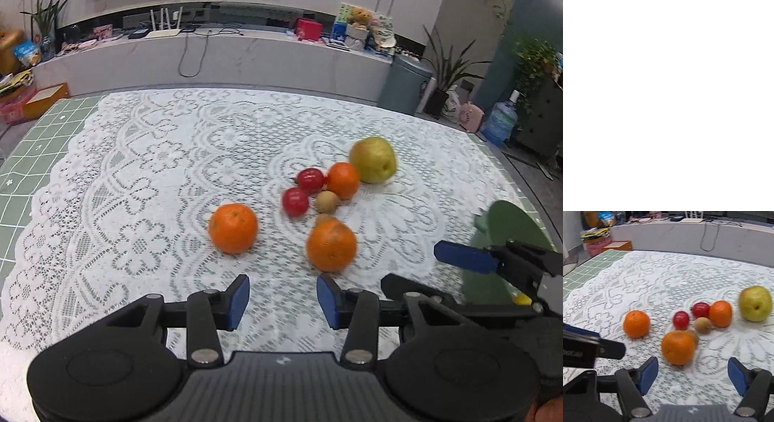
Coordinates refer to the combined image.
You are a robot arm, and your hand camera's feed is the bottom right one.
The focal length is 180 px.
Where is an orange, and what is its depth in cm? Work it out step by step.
Location: (677, 347)
Opposite edges: (660, 348), (695, 348)
Span in pixels = 695 - 660 = 35 px
Real span ≈ 4.7 cm
Depth = focal length * real span / span in pixels = 180 * 4.7 / 35 = 24.2 cm
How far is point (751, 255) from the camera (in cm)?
145.0
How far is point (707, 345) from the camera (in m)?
0.278
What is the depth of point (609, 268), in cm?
52.4
